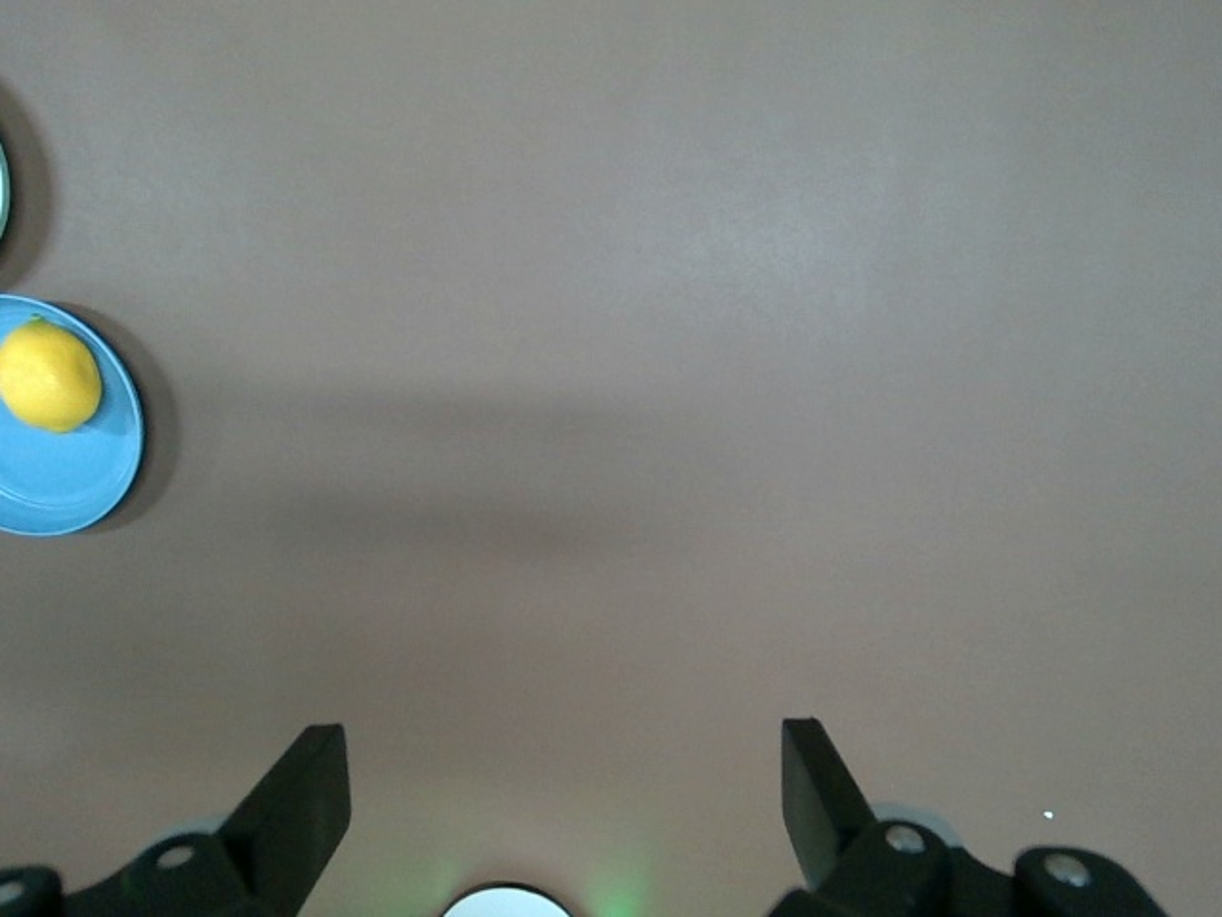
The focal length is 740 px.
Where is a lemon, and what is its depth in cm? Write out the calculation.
Position in the image: (48, 367)
Edges: (50, 323), (50, 430)
Apparent span = 430 - 323 = 107 px
Real span: about 8.3 cm
Depth = focal length * real span / apparent span = 740 * 8.3 / 107 = 57.4 cm
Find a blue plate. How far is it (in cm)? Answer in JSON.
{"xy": [62, 478], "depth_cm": 61.7}
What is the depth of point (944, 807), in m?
0.658
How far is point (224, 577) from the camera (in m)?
0.642
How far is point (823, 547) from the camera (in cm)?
61.3
